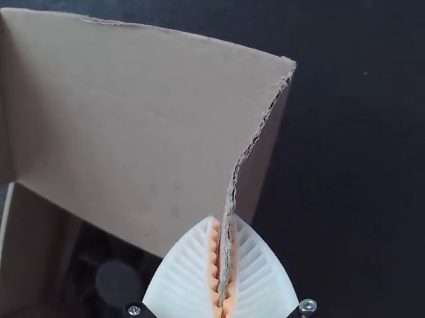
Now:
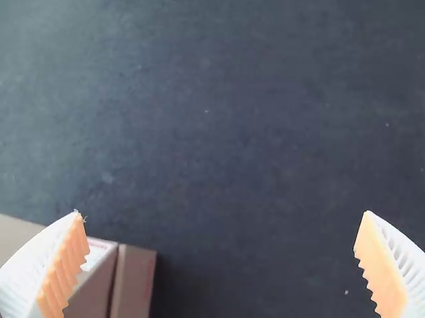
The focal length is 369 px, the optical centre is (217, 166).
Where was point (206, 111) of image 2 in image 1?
[365, 72]
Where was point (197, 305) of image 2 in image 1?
out of view
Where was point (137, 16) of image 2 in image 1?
out of view
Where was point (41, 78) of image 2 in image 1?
out of view
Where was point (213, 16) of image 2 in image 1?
out of view
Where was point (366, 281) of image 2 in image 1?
out of view
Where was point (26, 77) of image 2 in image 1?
out of view
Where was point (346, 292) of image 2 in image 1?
out of view
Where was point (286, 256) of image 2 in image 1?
[410, 296]
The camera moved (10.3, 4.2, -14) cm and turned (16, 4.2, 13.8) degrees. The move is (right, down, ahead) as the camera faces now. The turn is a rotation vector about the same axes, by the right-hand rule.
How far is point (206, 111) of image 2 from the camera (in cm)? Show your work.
In image 1: (365, 72)
Lens distortion: too large to triangulate
Estimated depth ≈ 43.6 cm
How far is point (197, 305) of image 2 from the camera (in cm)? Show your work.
In image 1: out of view, so can't triangulate
Estimated depth ≈ 36.5 cm
